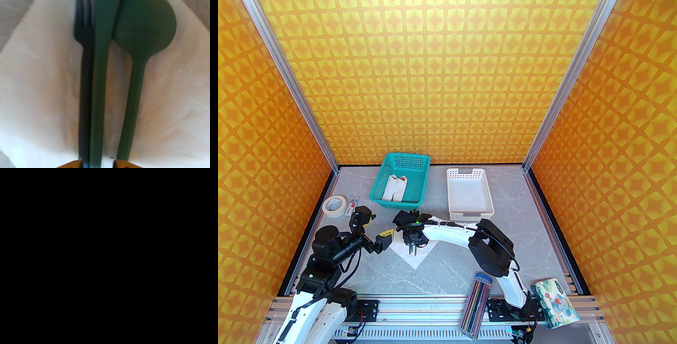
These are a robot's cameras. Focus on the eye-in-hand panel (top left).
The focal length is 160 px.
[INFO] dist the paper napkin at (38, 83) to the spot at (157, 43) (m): 0.082
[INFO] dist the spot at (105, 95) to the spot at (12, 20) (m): 0.093
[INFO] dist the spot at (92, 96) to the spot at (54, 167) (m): 0.076
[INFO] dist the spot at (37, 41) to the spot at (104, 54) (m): 0.051
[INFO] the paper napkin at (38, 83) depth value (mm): 109
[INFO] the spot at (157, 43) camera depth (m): 0.083
